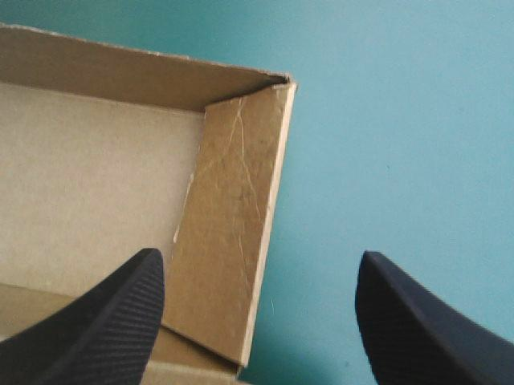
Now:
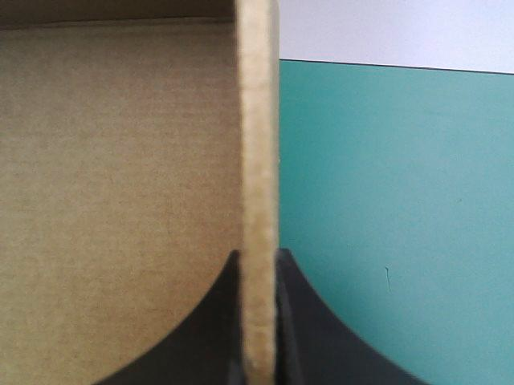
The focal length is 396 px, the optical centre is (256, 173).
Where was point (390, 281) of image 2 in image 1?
[392, 176]
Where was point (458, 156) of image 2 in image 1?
[465, 62]
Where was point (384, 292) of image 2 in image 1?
[385, 186]
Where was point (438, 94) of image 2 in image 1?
out of view
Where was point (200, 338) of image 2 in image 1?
on the gripper
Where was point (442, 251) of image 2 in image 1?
[442, 152]
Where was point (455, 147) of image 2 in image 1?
[463, 52]
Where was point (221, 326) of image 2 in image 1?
on the gripper
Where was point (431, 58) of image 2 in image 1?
out of view
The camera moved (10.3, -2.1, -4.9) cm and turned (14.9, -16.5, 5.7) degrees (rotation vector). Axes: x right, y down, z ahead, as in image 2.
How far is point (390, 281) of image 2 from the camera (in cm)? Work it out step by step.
Same point in image 1: (392, 176)
Lens distortion: small
Corrected for the turn = (392, 176) rotated by (-14.9, 16.5, -5.7) degrees = (552, 268)
Disparity in x = 552 − 390 = 162 px
Pixels from centre = 552 − 256 = 296 px
Depth = (focal length × move right − pixels from centre × move ahead) / disparity = (396 × 10.3 − 296 × (-4.9)) / 162 = (4078.8 − (-1450.4)) / 162 = 5529.2 / 162 = 34.1 cm
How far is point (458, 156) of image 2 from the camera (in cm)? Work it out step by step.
Same point in image 1: (465, 62)
Lens distortion: small
Corrected for the turn = (465, 62) rotated by (-14.9, 16.5, -5.7) degrees = (615, 126)
Disparity in x = 615 − 458 = 157 px
Pixels from centre = 615 − 256 = 359 px
Depth = (focal length × move right − pixels from centre × move ahead) / disparity = (396 × 10.3 − 359 × (-4.9)) / 157 = (4078.8 − (-1759.1)) / 157 = 5837.9 / 157 = 37.2 cm
